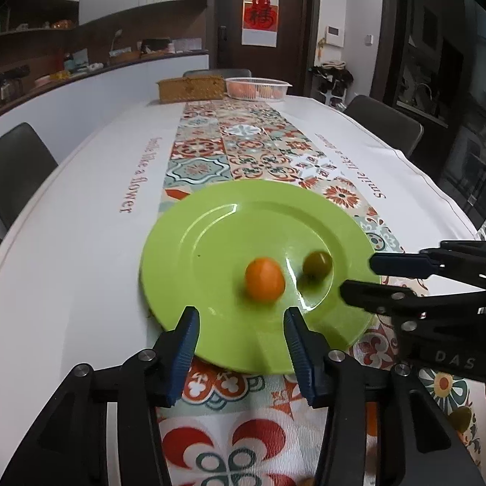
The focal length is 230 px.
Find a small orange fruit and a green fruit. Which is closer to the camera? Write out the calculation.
Small orange fruit: at (265, 284), depth: about 16.7 cm
Green fruit: at (317, 265), depth: about 18.7 cm
Compare the depths: 16.7 < 18.7
Closer: small orange fruit
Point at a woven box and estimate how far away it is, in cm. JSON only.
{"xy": [174, 90], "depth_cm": 68.0}
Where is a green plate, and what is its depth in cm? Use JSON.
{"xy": [199, 250], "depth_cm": 21.4}
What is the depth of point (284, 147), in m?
0.405
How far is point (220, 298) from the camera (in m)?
0.182
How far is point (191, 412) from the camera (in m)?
0.127
